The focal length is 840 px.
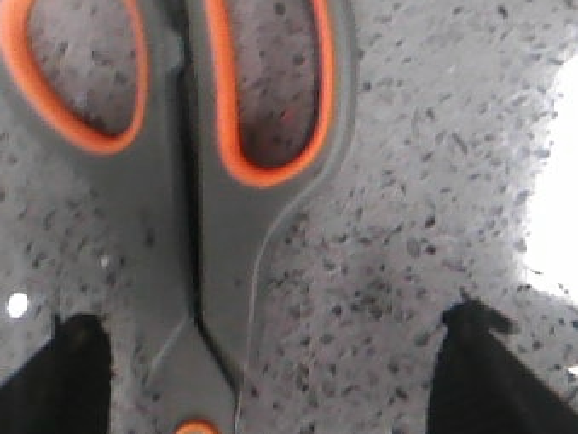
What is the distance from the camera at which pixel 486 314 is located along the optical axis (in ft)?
0.577

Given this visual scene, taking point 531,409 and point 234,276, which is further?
point 234,276

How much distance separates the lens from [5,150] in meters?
0.187

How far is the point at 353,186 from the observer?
17.8 centimetres

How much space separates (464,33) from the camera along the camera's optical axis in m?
0.172

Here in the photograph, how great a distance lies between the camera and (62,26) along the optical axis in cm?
18.4

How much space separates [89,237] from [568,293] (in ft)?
0.334

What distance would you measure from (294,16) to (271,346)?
0.233 feet

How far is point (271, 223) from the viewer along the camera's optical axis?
0.557 feet

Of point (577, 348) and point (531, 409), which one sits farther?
point (577, 348)

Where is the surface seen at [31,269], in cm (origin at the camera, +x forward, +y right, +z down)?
(18.8, -5.7, 1.2)

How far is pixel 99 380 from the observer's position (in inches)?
4.22

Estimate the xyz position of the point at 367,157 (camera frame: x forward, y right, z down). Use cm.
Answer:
(17.7, 1.7, -1.3)

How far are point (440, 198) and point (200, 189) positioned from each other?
50mm

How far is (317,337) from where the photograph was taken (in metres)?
0.181

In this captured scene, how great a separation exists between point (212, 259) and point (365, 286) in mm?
33

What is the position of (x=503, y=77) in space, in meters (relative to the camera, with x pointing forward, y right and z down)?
(0.172, 0.044, -0.029)

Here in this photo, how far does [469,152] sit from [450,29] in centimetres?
2.6

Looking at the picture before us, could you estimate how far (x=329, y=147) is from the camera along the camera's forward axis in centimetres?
16.7

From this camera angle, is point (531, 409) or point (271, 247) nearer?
point (531, 409)

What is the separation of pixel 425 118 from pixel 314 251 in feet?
0.120
